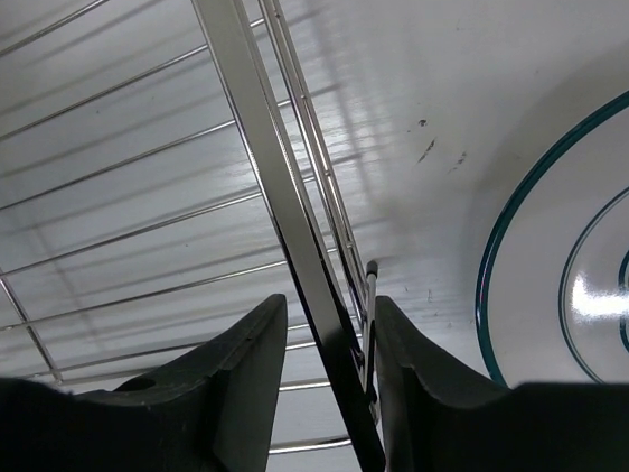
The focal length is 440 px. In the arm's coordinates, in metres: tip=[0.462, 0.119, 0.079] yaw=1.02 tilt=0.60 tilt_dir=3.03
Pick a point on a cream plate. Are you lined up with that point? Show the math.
Cream plate: pixel (585, 280)
Spot straight below the gripper: (369, 249)
Error right in the picture ≈ 0.091 m
Error up in the picture ≈ -0.004 m
Picture right, in the arm's axes = (cos(yaw), sin(yaw)) = (cos(1.02), sin(1.02)) = (0.523, 0.852)
Picture up, in the arm's axes = (-sin(yaw), cos(yaw)) = (-0.852, 0.523)
Move = error right × picture right + error up × picture up = 0.091 × (0.523, 0.852) + (-0.004) × (-0.852, 0.523) = (0.051, 0.075) m
New position = tip + move = (0.462, 0.119) + (0.051, 0.075) = (0.513, 0.194) m
Distance to move = √(0.051² + 0.075²) = 0.091 m
Lined up (within 0.02 m)? 0.091 ≥ 0.02, so no
